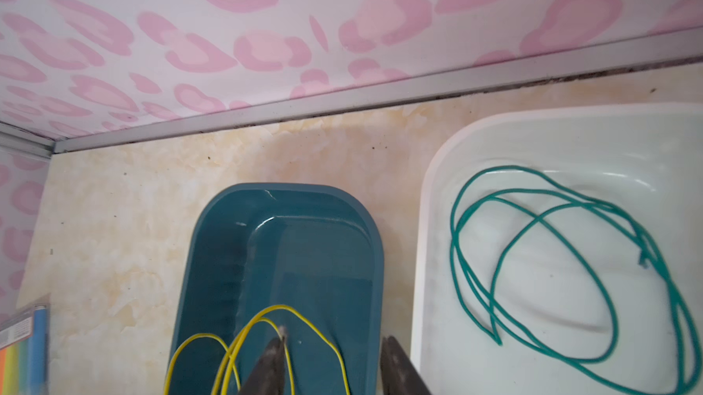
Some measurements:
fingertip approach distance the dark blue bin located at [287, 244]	153 mm
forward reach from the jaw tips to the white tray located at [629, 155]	87 mm
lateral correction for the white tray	right
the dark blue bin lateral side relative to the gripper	left
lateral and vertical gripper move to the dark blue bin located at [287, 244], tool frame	left: 40 mm and down: 64 mm
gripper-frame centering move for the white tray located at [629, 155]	right: 178 mm and up: 42 mm
